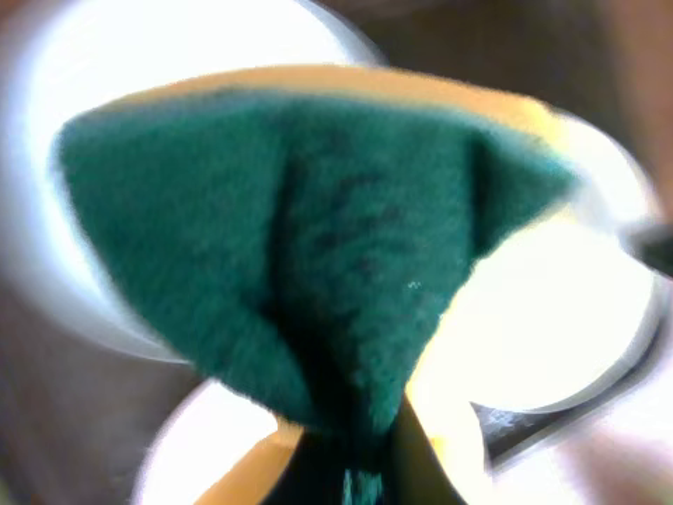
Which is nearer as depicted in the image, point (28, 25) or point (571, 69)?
point (28, 25)

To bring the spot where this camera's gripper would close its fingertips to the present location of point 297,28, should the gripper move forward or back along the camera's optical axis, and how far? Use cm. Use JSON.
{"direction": "forward", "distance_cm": 15.6}

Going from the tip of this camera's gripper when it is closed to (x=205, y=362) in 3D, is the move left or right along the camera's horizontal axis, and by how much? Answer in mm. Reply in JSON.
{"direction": "left", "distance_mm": 27}

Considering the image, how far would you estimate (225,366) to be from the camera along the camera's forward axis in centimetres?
7.6

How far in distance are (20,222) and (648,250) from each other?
0.383 m

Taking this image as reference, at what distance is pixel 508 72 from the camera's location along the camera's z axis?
28.0 cm

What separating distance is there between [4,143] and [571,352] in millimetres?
358

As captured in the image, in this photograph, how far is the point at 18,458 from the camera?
0.837 feet

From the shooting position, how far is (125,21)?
0.241 metres

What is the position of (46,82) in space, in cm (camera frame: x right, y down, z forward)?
(-14.7, -8.7, 24.0)

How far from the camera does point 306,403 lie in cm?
7.6

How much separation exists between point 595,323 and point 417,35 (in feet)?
0.741

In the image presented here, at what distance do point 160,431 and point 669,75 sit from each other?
15.94 inches

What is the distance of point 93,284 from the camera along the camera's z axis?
253mm

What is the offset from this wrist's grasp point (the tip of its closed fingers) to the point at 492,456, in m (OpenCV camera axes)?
(0.101, 0.105, 0.207)

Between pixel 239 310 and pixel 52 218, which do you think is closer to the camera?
pixel 239 310

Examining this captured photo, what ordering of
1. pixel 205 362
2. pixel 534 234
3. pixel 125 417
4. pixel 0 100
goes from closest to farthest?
pixel 205 362 → pixel 0 100 → pixel 125 417 → pixel 534 234

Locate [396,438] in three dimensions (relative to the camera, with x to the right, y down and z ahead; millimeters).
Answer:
(10, 30, 73)

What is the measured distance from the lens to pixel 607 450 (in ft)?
1.043

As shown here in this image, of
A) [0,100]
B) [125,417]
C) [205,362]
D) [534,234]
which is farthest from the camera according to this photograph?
[534,234]

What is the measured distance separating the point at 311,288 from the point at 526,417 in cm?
28.4

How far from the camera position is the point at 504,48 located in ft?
0.913

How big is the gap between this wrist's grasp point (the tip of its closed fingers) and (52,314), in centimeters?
22.1

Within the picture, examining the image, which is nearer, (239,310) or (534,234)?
(239,310)

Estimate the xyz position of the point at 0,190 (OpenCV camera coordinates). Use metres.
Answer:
(-0.170, -0.032, 0.241)

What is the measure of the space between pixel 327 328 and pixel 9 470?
270 millimetres

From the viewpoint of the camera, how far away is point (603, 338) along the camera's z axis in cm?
30.7
